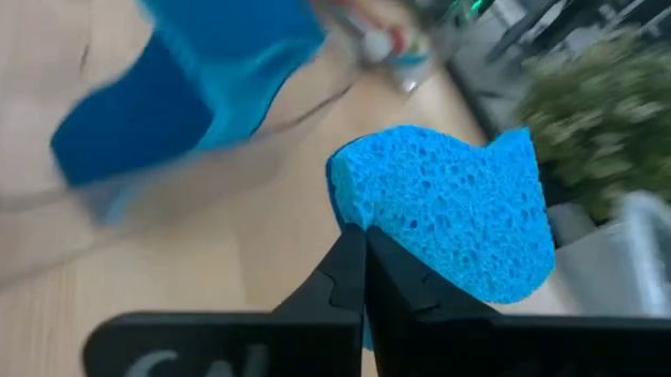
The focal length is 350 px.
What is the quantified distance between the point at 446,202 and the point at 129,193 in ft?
0.671

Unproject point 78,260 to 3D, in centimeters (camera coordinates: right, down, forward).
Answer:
(-14.8, 4.2, 19.7)

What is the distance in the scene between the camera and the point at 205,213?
0.813 ft

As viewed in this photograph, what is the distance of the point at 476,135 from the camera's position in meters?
0.490

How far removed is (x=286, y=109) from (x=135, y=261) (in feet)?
0.645

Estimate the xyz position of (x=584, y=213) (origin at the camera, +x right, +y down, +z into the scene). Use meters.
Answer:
(0.221, 0.022, 0.307)

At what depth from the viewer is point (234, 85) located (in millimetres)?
200

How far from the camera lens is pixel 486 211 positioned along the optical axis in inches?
5.13

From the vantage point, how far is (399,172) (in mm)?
118

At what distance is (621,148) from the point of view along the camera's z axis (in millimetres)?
276

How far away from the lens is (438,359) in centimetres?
5.2

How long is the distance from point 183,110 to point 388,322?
157 millimetres

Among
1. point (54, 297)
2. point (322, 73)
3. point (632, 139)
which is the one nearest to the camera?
point (54, 297)

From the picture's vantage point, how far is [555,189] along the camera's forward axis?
1.062 feet

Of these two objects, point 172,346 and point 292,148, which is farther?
point 292,148

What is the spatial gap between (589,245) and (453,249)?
201mm

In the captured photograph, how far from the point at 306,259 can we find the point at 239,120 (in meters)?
0.113

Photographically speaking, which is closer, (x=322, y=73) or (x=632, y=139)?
(x=632, y=139)

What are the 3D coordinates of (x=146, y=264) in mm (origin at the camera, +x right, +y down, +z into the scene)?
(-117, 47, 212)

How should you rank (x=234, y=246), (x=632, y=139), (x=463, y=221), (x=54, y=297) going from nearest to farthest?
(x=463, y=221) → (x=54, y=297) → (x=234, y=246) → (x=632, y=139)

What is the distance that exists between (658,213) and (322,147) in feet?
0.852

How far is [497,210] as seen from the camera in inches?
5.24
